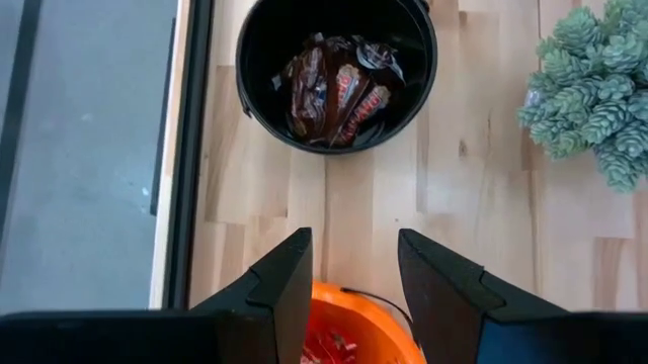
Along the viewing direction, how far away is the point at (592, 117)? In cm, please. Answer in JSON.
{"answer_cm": 23.0}

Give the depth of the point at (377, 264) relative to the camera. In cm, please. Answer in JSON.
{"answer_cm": 33.1}

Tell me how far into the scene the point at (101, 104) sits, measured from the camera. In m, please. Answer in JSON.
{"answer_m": 1.237}

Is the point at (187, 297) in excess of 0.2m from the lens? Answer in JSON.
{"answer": true}

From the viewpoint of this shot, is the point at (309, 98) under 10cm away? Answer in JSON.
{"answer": false}

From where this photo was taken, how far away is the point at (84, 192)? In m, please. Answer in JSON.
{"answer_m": 1.205}

